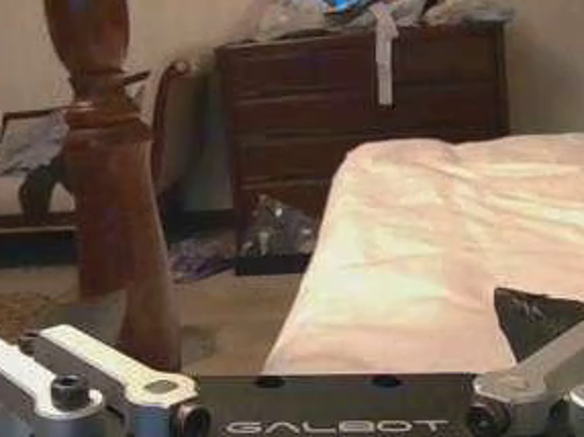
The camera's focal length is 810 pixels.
For this photo, is the spot at (60, 96) or the spot at (395, 50) closer to the camera? the spot at (395, 50)
What's the depth to the spot at (248, 52), in m? 3.30 m
Under 4 m from the camera, the spot at (217, 295)? yes
Is the spot at (188, 80) more remote from the camera than the spot at (493, 209)? yes
the depth at the spot at (217, 23), in m? 3.79 m
I'd like to know the distance between the spot at (217, 295) and the spot at (217, 23). In m, please. 1.44 m
